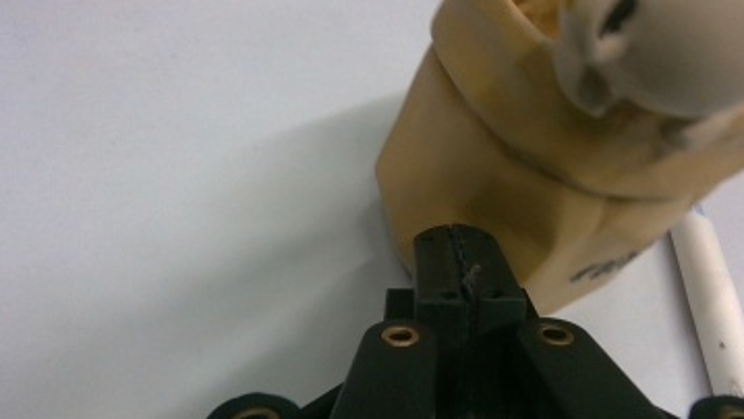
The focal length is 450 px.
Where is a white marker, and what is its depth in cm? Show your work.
Location: (736, 378)
Endpoints: (693, 317), (739, 303)
Span in the image = sqrt((739 - 693)^2 + (317 - 303)^2) = 48 px
Actual span ≈ 1.3 cm
Depth = focal length * actual span / span in the image = 450 * 1.3 / 48 = 12.2 cm
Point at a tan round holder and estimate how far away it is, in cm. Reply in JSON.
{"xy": [577, 183], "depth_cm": 7.7}
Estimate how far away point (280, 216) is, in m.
0.134
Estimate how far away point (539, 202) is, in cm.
8.3
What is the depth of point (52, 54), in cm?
15.1
